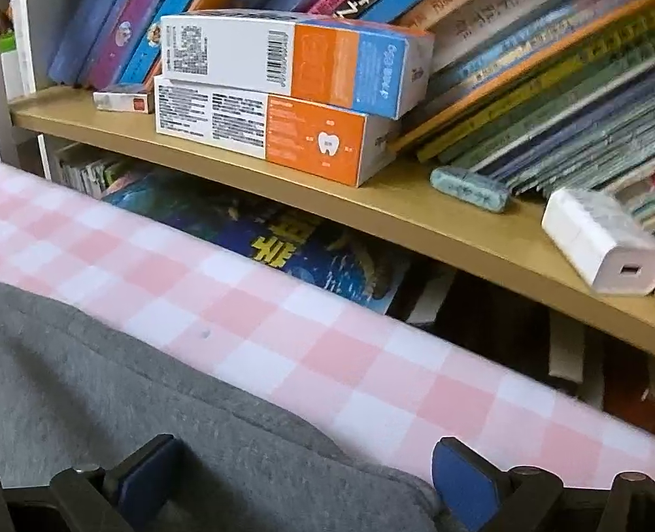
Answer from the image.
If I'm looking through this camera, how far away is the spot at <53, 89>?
about 0.399 m
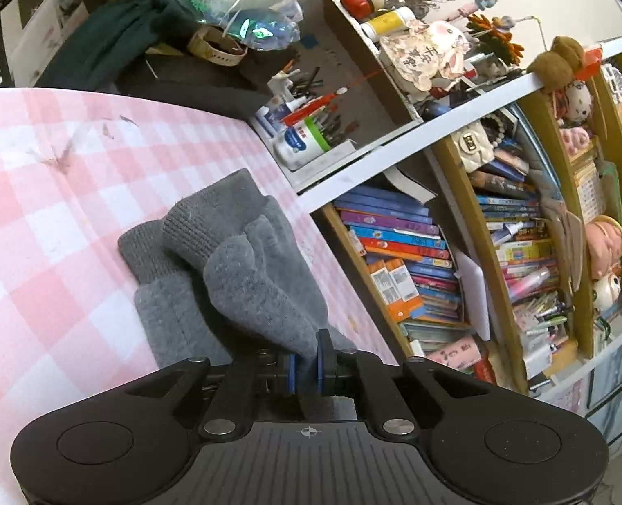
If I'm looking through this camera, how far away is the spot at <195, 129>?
about 0.295 m
